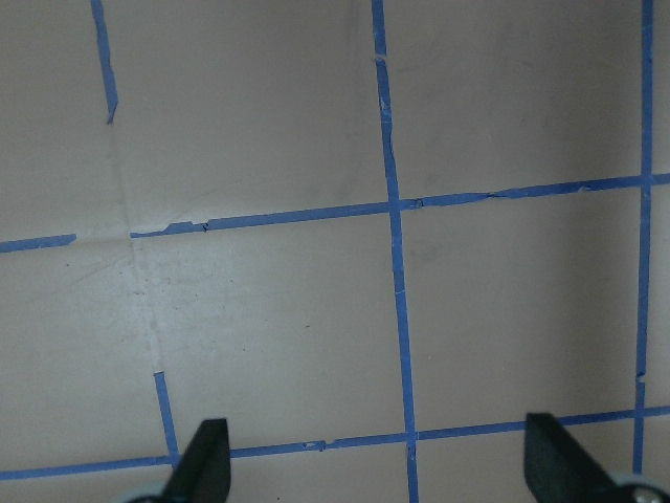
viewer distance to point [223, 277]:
19 inches
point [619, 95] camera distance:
17 inches
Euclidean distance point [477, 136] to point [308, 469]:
15 inches
